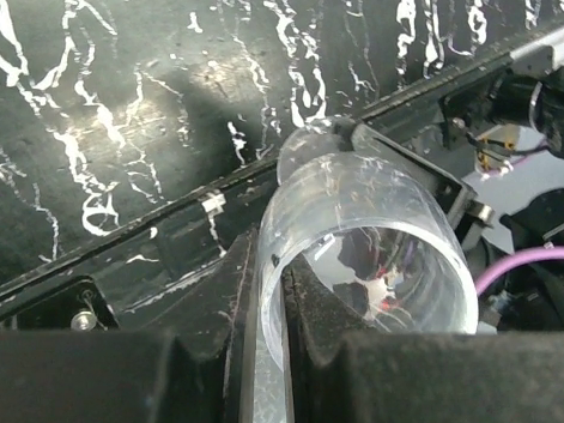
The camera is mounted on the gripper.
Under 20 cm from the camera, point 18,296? Nope
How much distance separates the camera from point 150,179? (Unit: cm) Approx. 38.8 cm
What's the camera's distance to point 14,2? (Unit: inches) Approx. 11.8 in
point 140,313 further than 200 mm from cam Yep
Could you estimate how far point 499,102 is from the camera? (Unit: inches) Approx. 21.7 in
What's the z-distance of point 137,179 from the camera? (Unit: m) Approx. 0.382 m
